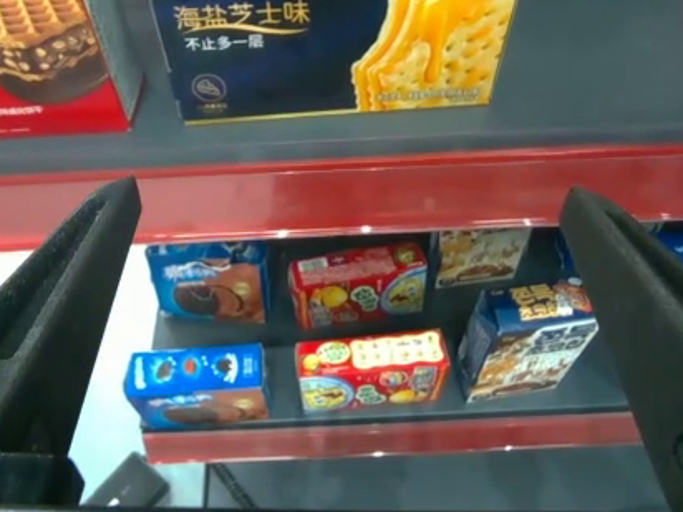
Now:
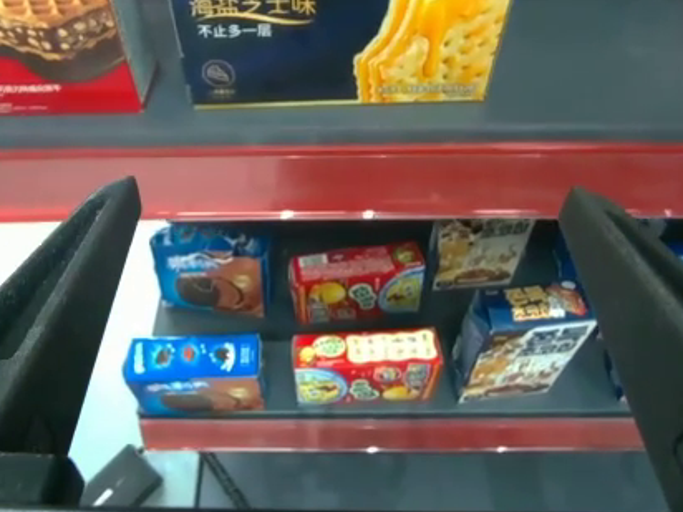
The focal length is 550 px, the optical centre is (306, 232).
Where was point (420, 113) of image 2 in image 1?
[421, 120]
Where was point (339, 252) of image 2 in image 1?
[338, 255]
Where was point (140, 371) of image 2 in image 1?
[141, 387]
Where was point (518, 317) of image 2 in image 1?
[525, 317]
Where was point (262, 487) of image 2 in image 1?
[270, 493]
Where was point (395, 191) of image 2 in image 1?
[393, 204]
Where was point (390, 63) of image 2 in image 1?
[390, 70]
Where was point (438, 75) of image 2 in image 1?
[440, 80]
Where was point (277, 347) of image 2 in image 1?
[280, 354]
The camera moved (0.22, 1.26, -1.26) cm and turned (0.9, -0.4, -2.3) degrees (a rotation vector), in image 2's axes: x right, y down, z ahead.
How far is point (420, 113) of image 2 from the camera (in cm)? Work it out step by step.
Match in image 1: (421, 120)
Lens distortion: small
Corrected for the turn = (421, 120) rotated by (-0.9, 0.4, 2.3) degrees = (429, 134)
Shift in y = 134 - 113 = 21 px
Pixels from centre = 134 - 232 = -98 px
Depth = (focal length * move down - pixels from centre * move ahead) / shift = (550 * 1.26 - (-98) * (-1.26)) / 21 = (693 - 123.48) / 21 = 569.52 / 21 = 27.1 cm
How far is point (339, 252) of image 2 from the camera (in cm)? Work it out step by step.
Match in image 1: (338, 255)
Lens distortion: small
Corrected for the turn = (338, 255) rotated by (-0.9, 0.4, 2.3) degrees = (341, 265)
Shift in y = 265 - 252 = 13 px
Pixels from centre = 265 - 232 = 33 px
Depth = (focal length * move down - pixels from centre * move ahead) / shift = (550 * 1.26 - 33 * (-1.26)) / 13 = (693 - (-41.58)) / 13 = 734.58 / 13 = 56.5 cm
